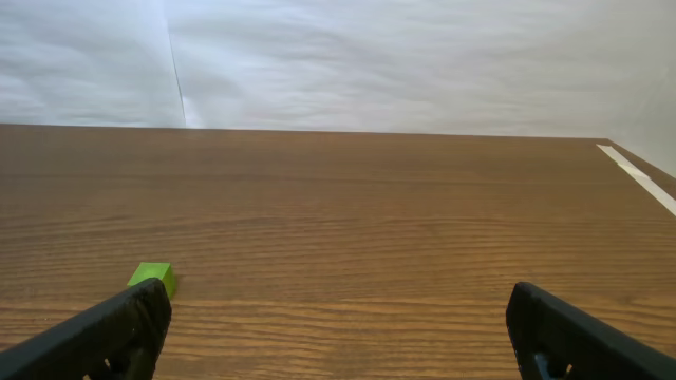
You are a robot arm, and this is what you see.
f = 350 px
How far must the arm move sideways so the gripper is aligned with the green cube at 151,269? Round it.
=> Maybe 17 centimeters to the left.
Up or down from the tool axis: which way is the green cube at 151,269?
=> Shift down.
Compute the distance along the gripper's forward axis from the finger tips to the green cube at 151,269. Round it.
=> Roughly 16 centimeters.
